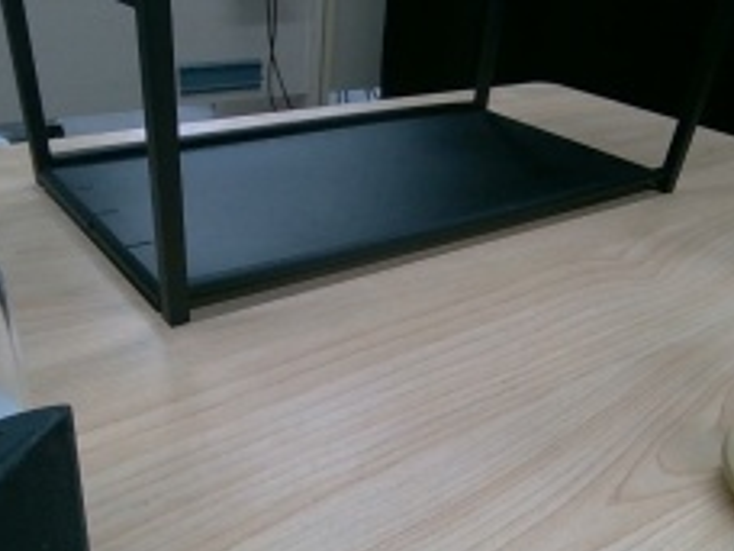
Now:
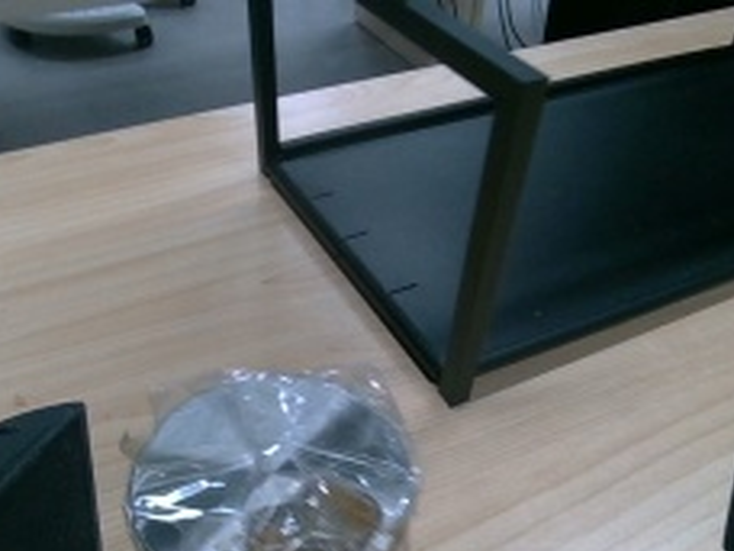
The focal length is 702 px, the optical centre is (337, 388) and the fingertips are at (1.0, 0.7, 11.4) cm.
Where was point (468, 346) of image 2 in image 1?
[173, 260]
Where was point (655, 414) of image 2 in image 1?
[360, 325]
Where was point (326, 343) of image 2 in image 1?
[65, 289]
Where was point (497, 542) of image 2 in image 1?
[192, 411]
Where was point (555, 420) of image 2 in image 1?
[267, 332]
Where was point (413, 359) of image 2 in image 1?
[145, 296]
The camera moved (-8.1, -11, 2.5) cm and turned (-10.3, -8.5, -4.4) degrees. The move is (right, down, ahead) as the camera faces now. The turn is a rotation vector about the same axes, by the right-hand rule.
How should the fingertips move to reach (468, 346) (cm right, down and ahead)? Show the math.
In image 1: (173, 260)
Lens distortion: small
With the camera's turn undone = (173, 260) rotated by (10.3, 8.5, 4.4) degrees = (290, 119)
Shift in y = 119 − 346 = -227 px
Pixels from centre = 119 − 388 = -269 px
Depth = (focal length × move down − pixels from centre × move ahead) ÷ shift = (702 × (-11) − (-269) × 2.5) ÷ (-227) = (-7722 − (-672.5)) ÷ (-227) = -7049.5 ÷ (-227) = 31.1 cm
Right of the camera = (x − centre x) × depth ÷ focal length = (468 − 337) × 31.1 ÷ 702 = 5.8 cm
Down from the camera = (y − centre y) × depth ÷ focal length = (346 − 388) × 31.1 ÷ 702 = -1.9 cm
From the fingertips = (right, down, depth) − fingertips = (5.8, -1.9, 31.1) − (1.0, 0.7, 11.4) = (4.8, -2.6, 19.7) cm
Would the fingertips close on that exact spot? no
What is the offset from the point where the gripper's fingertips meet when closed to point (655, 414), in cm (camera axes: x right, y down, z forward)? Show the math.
In image 1: (360, 325)
Lens distortion: small
With the camera's turn undone = (360, 325) rotated by (10.3, 8.5, 4.4) degrees = (478, 198)
Shift in y = 198 − 414 = -216 px
Pixels from centre = 198 − 388 = -190 px
Depth = (focal length × move down − pixels from centre × move ahead) ÷ shift = (702 × (-11) − (-190) × 2.5) ÷ (-216) = (-7722 − (-475)) ÷ (-216) = -7247 ÷ (-216) = 33.6 cm
Right of the camera = (x − centre x) × depth ÷ focal length = (655 − 337) × 33.6 ÷ 702 = 15.2 cm
Down from the camera = (y − centre y) × depth ÷ focal length = (414 − 388) × 33.6 ÷ 702 = 1.2 cm
From the fingertips = (right, down, depth) − fingertips = (15.2, 1.2, 33.6) − (1.0, 0.7, 11.4) = (14.2, 0.5, 22.2) cm
Would the fingertips close on that exact spot? no
